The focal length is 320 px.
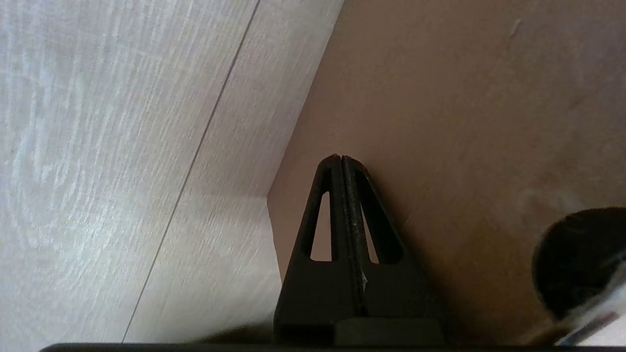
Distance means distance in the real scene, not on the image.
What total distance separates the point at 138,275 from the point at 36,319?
0.370 ft

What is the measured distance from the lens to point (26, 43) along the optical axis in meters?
0.136

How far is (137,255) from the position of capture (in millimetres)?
261

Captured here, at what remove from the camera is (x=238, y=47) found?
6.20 inches

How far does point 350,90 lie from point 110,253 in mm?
229

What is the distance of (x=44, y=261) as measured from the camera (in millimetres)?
240

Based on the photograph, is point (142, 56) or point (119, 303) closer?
point (142, 56)

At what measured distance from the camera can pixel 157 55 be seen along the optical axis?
152 mm

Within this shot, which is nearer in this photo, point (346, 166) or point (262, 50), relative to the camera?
point (346, 166)

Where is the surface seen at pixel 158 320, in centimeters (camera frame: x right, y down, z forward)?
(-17.2, 16.1, 35.7)

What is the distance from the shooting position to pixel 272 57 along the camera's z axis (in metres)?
0.165

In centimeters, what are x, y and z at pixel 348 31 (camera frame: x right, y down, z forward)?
(1.7, -6.9, 14.8)

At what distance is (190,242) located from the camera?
10.38 inches

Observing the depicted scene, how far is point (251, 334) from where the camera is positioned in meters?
0.448

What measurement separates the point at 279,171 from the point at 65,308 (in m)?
0.252

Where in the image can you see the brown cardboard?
(464, 122)
